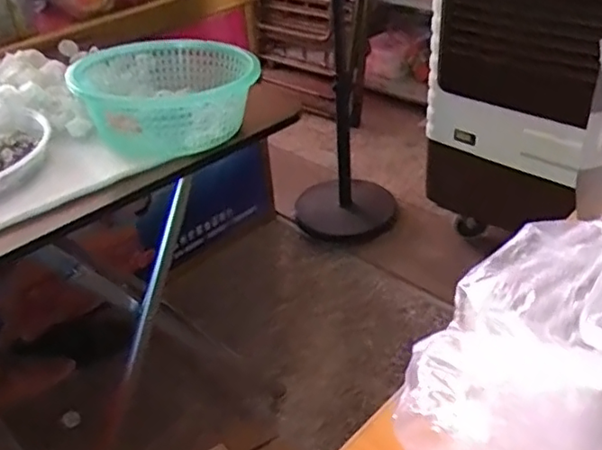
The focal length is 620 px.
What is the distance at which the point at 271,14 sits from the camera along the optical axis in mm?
2296

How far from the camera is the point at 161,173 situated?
75.6cm

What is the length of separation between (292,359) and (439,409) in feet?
3.833

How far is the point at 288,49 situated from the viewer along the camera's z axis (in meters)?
2.380

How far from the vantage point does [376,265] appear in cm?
163.2

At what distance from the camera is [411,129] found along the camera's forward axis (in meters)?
2.182

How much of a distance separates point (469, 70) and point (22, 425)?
4.163 feet

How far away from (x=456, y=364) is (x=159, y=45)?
0.715 m

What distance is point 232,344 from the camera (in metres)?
1.462

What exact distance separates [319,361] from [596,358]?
1.202 m

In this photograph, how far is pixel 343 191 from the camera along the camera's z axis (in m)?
1.767

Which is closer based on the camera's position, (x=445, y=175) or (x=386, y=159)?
(x=445, y=175)

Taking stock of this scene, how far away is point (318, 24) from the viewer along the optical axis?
2.315 metres

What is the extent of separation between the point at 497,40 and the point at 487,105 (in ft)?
0.477

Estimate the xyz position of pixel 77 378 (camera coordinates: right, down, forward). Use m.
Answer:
(-0.492, 0.339, 1.364)

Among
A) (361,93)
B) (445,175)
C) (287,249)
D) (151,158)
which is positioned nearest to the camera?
(151,158)

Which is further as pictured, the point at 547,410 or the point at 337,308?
the point at 337,308

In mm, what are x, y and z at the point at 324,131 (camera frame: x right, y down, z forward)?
(86, -336, 2229)

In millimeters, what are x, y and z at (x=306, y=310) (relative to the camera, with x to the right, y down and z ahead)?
(15, 213, 1543)

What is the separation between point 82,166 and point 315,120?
150.2 centimetres

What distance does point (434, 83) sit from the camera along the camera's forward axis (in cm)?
144.0

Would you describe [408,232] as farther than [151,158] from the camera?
Yes

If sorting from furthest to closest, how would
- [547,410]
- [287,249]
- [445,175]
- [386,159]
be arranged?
[386,159]
[287,249]
[445,175]
[547,410]
